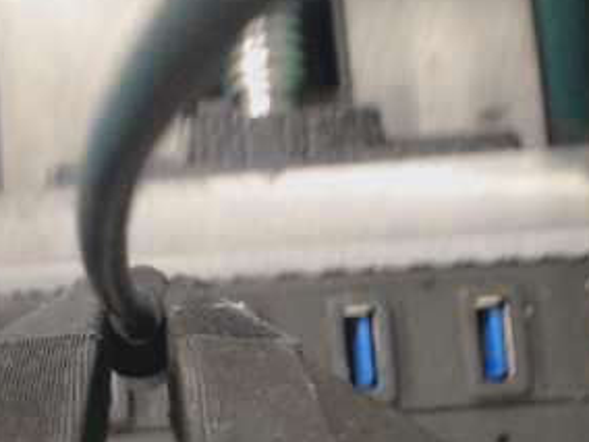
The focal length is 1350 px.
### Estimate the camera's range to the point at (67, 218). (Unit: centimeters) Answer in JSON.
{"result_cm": 21.3}

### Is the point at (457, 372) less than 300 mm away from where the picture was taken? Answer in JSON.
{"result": true}

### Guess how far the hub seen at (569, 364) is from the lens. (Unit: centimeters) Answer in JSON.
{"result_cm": 21.4}

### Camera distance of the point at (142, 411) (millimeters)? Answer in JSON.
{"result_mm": 205}

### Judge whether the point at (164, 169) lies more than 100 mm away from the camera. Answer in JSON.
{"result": true}

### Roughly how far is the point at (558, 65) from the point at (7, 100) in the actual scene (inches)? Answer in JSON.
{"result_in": 4.5}

